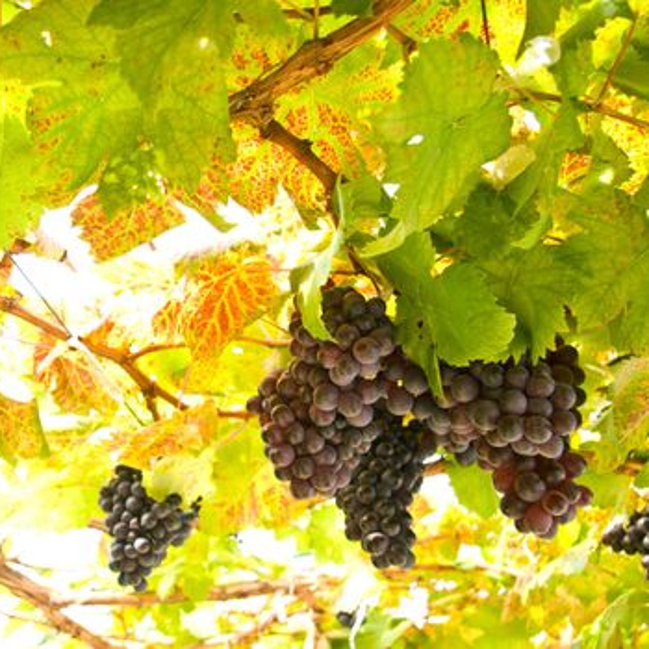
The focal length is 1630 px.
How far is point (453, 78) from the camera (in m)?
1.06
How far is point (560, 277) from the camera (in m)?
1.16
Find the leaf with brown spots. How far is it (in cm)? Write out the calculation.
Location: (225, 301)
Edges: (190, 347), (260, 256)
Span in the image = sqrt((260 - 190)^2 + (347 - 256)^2) = 115 px
True span: about 9.2 cm
Distance from the camera = focal length * true span / span in the image = 1630 * 9.2 / 115 = 130.4 cm
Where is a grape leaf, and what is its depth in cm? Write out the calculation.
Location: (440, 134)
Edges: (388, 251), (473, 39)
Span in the image = sqrt((473 - 388)^2 + (251 - 39)^2) = 228 px
True span: about 15.0 cm
Distance from the camera = focal length * true span / span in the image = 1630 * 15.0 / 228 = 107.2 cm
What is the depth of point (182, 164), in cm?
104.8
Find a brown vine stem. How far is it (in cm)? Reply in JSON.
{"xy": [6, 308], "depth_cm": 146.3}
